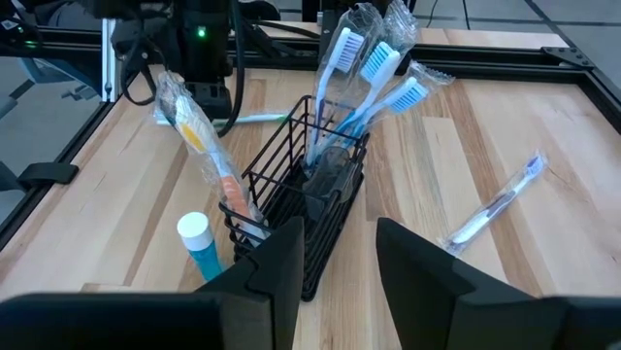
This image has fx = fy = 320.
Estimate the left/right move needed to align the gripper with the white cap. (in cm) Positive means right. -9.6
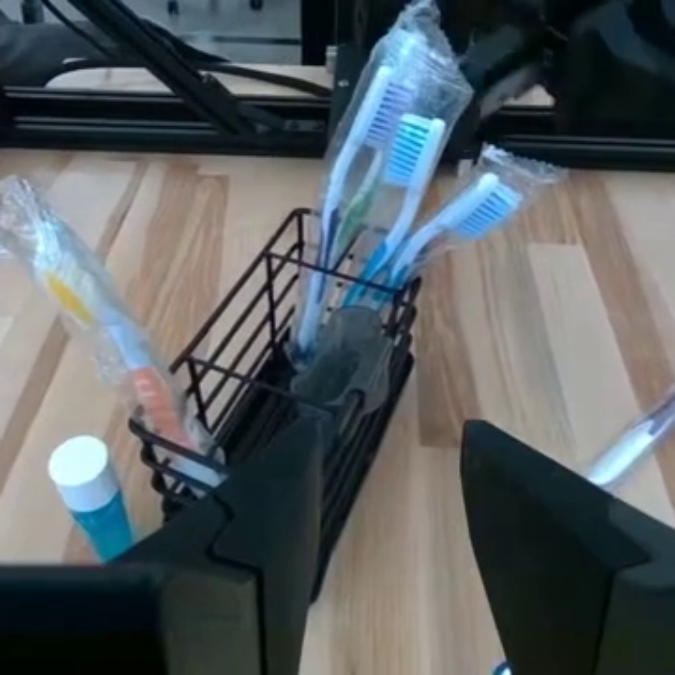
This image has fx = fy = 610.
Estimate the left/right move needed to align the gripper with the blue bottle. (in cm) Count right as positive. -10.5
